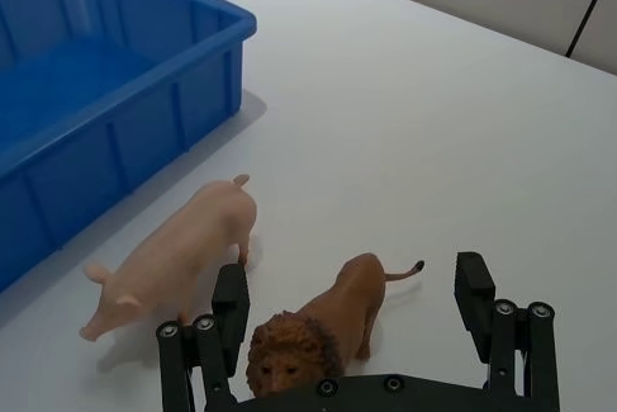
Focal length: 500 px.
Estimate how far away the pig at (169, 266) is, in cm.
21.1
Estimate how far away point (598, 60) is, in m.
0.500
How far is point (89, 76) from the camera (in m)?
0.360
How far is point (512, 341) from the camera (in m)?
0.141
